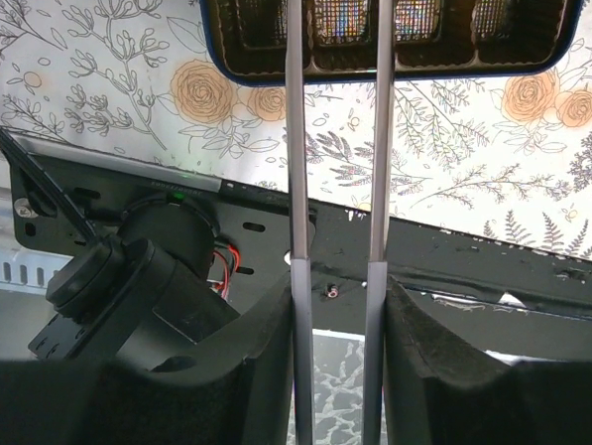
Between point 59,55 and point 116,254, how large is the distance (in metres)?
0.132

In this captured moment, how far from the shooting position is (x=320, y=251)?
13.23 inches

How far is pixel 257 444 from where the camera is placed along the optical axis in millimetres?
67

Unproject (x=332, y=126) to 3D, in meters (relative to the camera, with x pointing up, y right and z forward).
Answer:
(0.064, 0.025, 0.285)

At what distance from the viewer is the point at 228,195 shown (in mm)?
310

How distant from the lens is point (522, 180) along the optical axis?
30.7 cm

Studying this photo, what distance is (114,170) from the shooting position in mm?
299

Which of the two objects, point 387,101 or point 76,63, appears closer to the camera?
point 387,101

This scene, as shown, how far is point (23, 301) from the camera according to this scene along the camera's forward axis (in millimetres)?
356

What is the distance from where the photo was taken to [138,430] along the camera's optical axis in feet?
0.122

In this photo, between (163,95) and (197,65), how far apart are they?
3.0 centimetres

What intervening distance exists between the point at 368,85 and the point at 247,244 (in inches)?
5.61

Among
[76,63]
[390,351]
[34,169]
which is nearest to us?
[390,351]

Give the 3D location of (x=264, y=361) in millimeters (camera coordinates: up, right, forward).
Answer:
(-25, -6, 78)

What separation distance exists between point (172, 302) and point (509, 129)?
0.805ft

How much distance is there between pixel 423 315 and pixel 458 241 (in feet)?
0.833

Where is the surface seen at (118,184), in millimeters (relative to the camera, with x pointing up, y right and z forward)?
(25, -116, 296)

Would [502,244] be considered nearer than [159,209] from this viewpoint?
No

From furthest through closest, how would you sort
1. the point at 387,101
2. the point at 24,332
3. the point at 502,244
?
the point at 24,332 > the point at 502,244 > the point at 387,101

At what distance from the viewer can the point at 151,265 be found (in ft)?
0.661

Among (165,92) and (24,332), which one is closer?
(165,92)

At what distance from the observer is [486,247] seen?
0.338 metres

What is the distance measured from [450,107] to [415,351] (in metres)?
0.238
